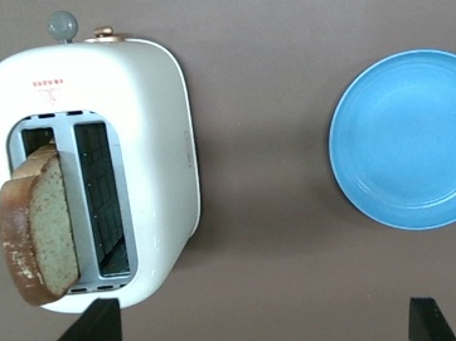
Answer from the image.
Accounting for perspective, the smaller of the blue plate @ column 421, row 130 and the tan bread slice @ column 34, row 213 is the tan bread slice.
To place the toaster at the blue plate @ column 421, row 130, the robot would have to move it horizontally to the right in the image.
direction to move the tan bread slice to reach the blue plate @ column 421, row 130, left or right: right
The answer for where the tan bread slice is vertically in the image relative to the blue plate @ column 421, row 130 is down.
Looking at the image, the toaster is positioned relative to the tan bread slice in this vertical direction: up.
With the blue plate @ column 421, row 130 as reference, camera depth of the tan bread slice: closer.
